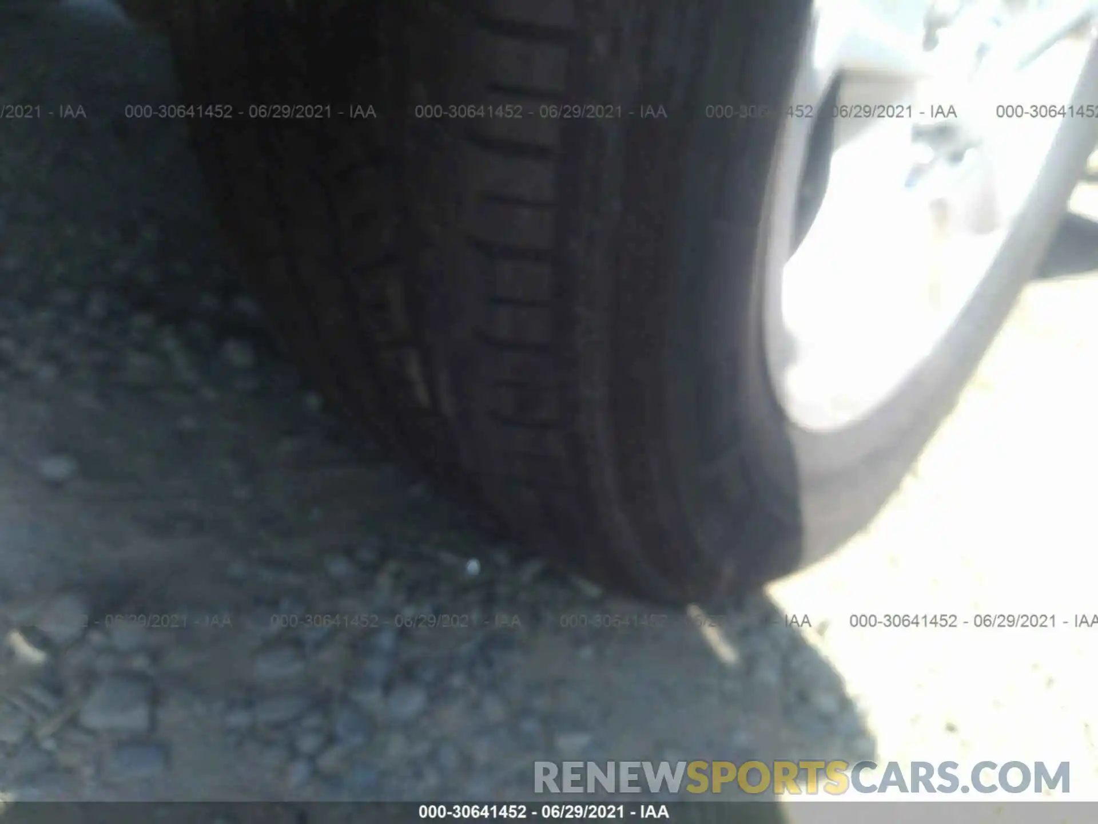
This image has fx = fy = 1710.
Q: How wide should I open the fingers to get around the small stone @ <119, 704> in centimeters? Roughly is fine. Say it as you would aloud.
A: Three centimetres
